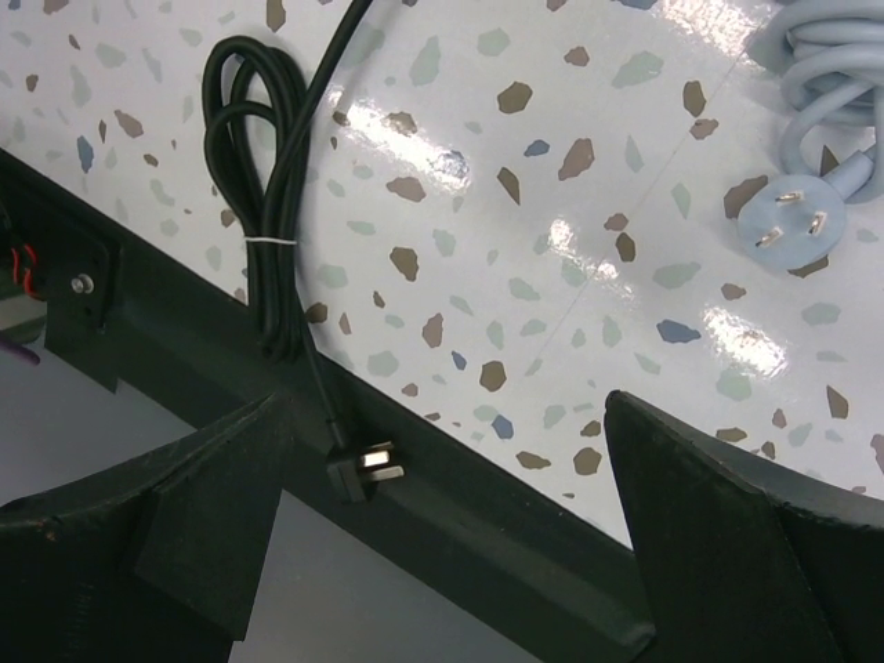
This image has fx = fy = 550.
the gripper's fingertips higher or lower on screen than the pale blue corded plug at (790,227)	lower
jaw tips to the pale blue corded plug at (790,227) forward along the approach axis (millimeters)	84
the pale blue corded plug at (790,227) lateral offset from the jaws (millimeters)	right by 131
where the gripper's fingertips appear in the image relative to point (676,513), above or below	above
